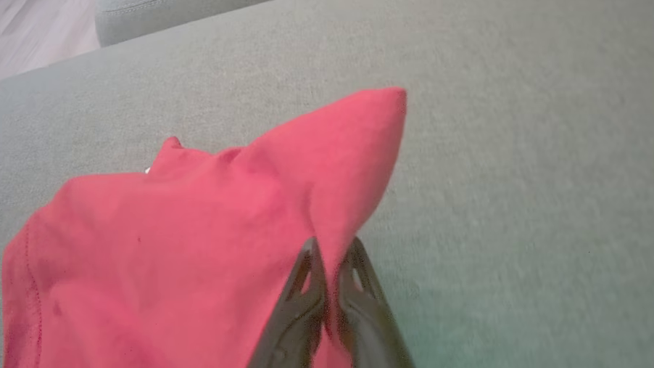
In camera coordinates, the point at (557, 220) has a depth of 7.0 in.
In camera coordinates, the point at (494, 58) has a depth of 10.0 in.
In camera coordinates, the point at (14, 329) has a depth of 7.2 in.
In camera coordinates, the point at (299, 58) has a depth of 11.4 in.
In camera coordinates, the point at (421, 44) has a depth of 10.8 in.
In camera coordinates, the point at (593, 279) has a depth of 6.3 in.
